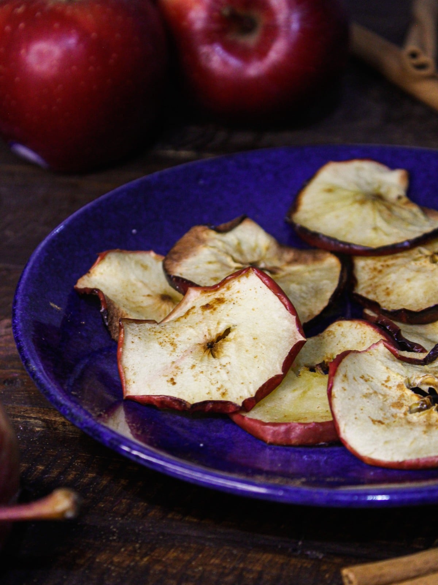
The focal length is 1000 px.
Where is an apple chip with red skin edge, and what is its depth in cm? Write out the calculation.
Position in the image: (212, 346)
Opposite edges: (122, 381), (296, 314)
Apparent size = √((296 − 122)² + (381 − 314)²) = 186 px
Actual size ≈ 6.0 cm
Depth = focal length × actual size ÷ apparent size = 1000 × 6.0 ÷ 186 = 32.3 cm
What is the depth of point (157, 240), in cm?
40.2
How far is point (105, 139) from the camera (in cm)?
46.7
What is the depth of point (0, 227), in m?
0.445
